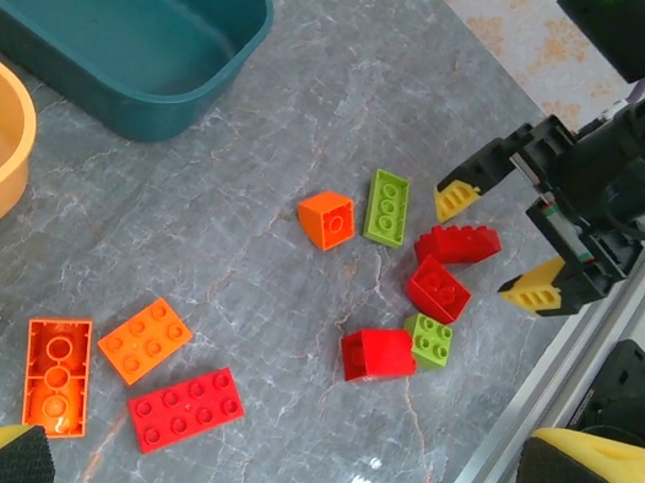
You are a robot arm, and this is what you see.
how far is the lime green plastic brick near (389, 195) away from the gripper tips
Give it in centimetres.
34.7
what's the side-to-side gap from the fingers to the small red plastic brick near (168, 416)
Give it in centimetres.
left 6.8
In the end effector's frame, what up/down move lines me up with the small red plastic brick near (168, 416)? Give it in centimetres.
down 12.7
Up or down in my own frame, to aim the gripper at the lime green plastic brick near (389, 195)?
down
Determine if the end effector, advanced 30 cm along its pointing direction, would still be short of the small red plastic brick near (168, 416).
no
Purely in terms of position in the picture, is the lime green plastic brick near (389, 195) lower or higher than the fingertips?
higher
